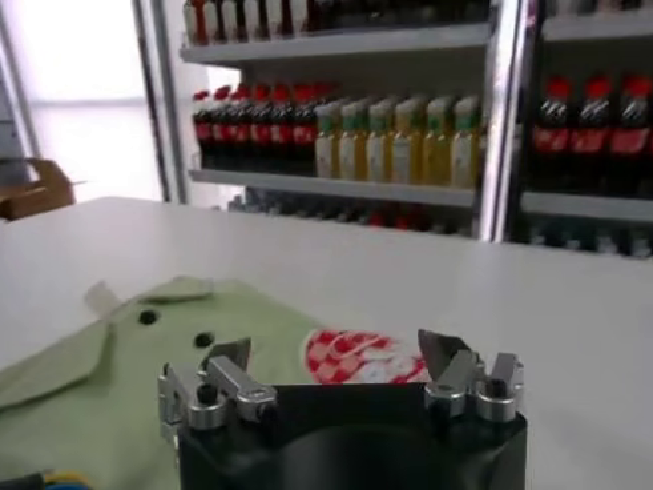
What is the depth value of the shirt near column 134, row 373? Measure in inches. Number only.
12.9
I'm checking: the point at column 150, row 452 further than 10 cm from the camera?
Yes.
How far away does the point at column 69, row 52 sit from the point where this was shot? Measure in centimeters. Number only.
242.3
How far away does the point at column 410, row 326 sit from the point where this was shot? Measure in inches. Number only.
15.0
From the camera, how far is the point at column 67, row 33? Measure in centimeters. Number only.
238.7
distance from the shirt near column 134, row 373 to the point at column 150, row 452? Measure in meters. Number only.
0.083
